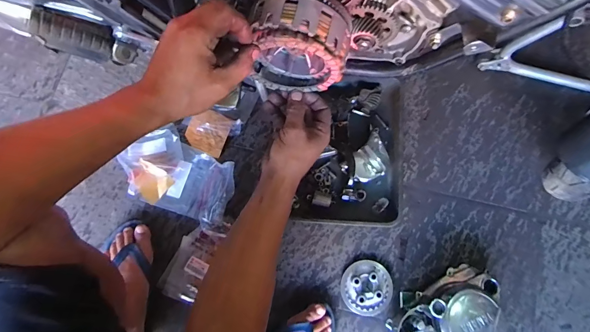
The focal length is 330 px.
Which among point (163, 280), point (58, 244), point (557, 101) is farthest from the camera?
point (557, 101)

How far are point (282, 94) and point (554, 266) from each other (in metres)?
0.722

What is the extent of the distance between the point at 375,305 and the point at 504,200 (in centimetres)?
38.3

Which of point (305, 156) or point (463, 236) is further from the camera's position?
point (463, 236)

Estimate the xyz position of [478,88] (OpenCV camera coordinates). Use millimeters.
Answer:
(454, -191, 790)

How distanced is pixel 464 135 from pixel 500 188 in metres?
0.146

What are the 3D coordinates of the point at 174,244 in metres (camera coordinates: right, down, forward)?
(-0.259, 0.170, 0.722)

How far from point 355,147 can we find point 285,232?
247mm

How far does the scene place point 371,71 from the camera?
1.570ft

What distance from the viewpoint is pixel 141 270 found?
2.195 feet

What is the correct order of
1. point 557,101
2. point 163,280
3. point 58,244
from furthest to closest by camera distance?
1. point 557,101
2. point 163,280
3. point 58,244

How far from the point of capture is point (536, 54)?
0.799 m

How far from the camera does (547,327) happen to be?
685 millimetres

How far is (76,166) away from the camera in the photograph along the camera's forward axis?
1.013 feet

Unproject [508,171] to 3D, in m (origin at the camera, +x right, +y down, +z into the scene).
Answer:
(0.502, 0.013, 0.750)

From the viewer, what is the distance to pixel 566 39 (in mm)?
787

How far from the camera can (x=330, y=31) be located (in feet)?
1.131

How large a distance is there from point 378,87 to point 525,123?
368mm

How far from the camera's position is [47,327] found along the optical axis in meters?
0.356

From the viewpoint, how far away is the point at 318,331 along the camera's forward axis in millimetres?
665

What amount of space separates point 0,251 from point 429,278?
27.86 inches

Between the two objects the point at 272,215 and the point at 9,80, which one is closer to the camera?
the point at 272,215

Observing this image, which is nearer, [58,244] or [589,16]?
[58,244]
